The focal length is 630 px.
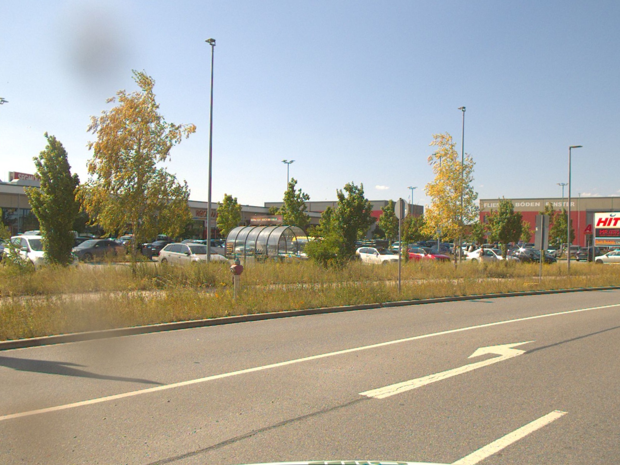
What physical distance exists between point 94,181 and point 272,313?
9.49m

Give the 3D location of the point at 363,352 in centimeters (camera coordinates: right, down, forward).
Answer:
(73, 155, 848)

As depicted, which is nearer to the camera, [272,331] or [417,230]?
[272,331]

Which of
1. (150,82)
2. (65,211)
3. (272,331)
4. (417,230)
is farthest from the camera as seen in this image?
(417,230)

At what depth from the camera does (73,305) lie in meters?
11.2

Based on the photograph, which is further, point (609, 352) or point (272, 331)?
point (272, 331)

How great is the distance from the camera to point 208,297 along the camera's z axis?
1414cm

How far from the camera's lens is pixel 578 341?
964cm

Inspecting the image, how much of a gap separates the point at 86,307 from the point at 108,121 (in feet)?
32.3

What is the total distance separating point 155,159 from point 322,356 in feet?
45.6

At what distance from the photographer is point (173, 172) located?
1990 centimetres

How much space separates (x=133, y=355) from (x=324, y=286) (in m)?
9.01

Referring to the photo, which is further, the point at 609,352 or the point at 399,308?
the point at 399,308

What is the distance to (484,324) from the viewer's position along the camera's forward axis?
11638 millimetres

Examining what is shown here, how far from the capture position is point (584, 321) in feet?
39.7

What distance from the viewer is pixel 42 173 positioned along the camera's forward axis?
2316 cm

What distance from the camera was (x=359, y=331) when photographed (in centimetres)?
1061

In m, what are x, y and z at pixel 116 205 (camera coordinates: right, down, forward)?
(-5.72, -0.74, 18.57)

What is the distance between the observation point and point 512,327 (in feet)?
36.6

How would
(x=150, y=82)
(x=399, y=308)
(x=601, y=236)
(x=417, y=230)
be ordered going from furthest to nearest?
(x=601, y=236), (x=417, y=230), (x=150, y=82), (x=399, y=308)

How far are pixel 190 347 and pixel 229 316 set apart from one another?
3042mm

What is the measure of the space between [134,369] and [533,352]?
5291 mm

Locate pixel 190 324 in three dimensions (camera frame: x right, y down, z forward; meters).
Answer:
(-2.14, 1.57, 11.28)
